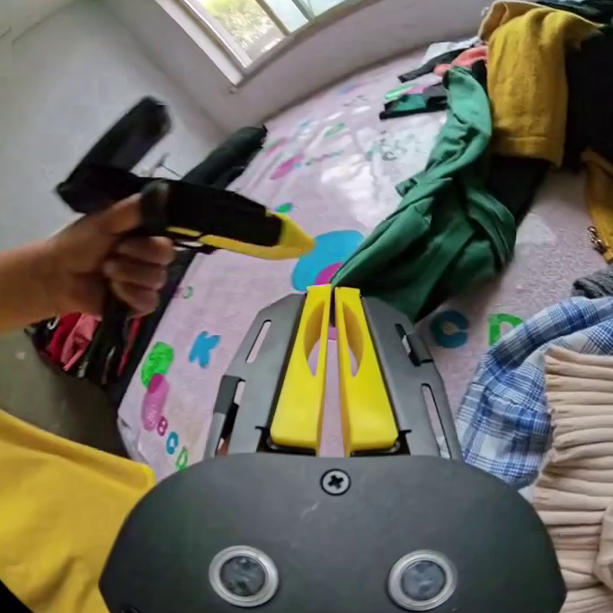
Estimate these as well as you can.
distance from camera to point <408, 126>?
The depth is 58.9 cm.
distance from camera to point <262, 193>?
The depth is 92.9 cm.
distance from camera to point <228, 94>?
The depth is 212.3 cm.
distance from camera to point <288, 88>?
The depth is 179.9 cm.
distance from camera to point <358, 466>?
The depth is 4.9 cm.
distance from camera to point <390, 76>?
The depth is 98.0 cm.
